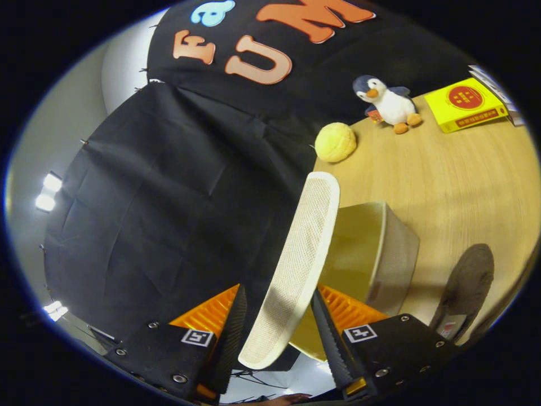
Q: 80 millimeters — is the open storage box at (x=387, y=248) closer than that to the camera? Reply YES or NO.
A: NO
Q: camera distance: the surface at (x=361, y=213) less than the surface at (x=129, y=248)? Reply YES or NO.
A: YES
Q: Say the depth of the surface at (x=156, y=303).
A: 652 millimeters
Q: hey which is further back, the surface at (x=389, y=182) or the surface at (x=229, y=131)
A: the surface at (x=229, y=131)
Q: Tell me whether the surface at (x=291, y=176) is closer to the camera than the surface at (x=430, y=217). Reply YES or NO.
A: NO
Q: dist the surface at (x=229, y=131) to the surface at (x=389, y=182)?
A: 940 millimeters
Q: Between the surface at (x=156, y=303) and the open storage box at (x=387, y=248), what's the distance?
A: 988 millimeters
